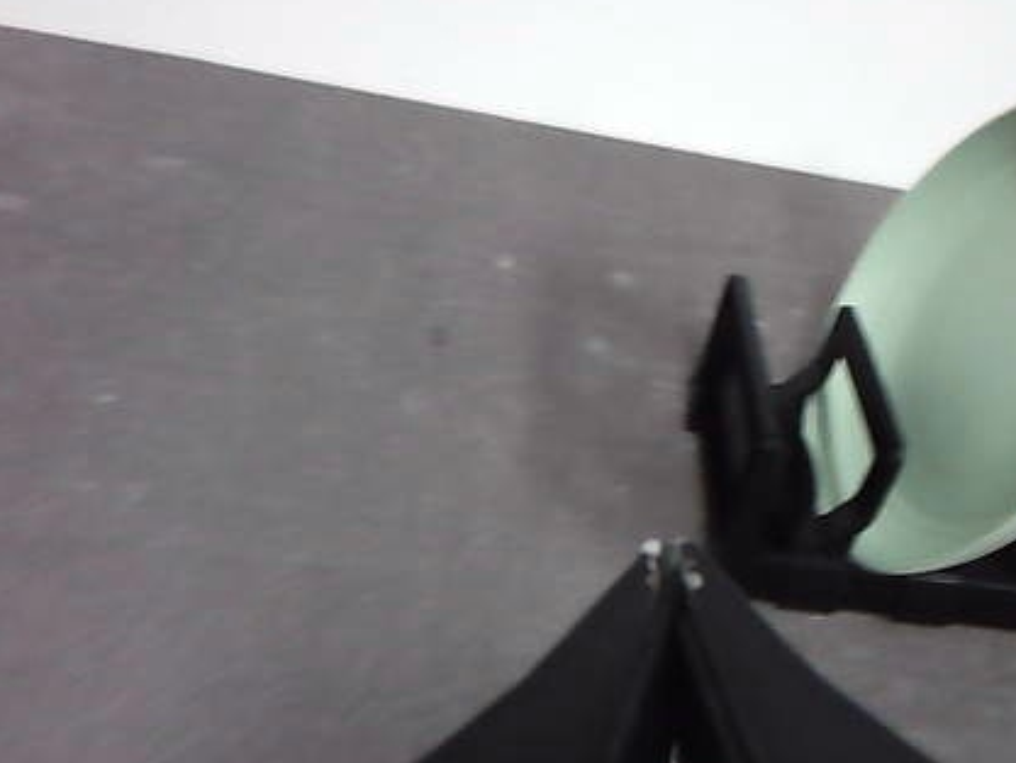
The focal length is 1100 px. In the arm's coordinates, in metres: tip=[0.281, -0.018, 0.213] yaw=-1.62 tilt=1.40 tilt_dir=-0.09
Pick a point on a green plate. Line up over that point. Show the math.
Green plate: pixel (1007, 330)
Going straight down, the gripper lands: below the picture
Error right in the picture: about 0.163 m
Error up in the picture: about 0.291 m
Picture right, in the arm's axes = (cos(yaw), sin(yaw)) = (cos(-1.62), sin(-1.62)) = (-0.049, -0.999)
Picture up, in the arm's axes = (-sin(yaw), cos(yaw)) = (0.999, -0.049)
Move = error right * picture right + error up * picture up = 0.163 * (-0.049, -0.999) + 0.291 * (0.999, -0.049) = (0.283, -0.177) m
New position = tip + move = (0.281, -0.018) + (0.283, -0.177) = (0.564, -0.195) m
Distance to move = sqrt(0.283^2 + (-0.177)^2) = 0.334 m
Lined up to begin with (within 0.02 m)? 0.334 >= 0.02, so no
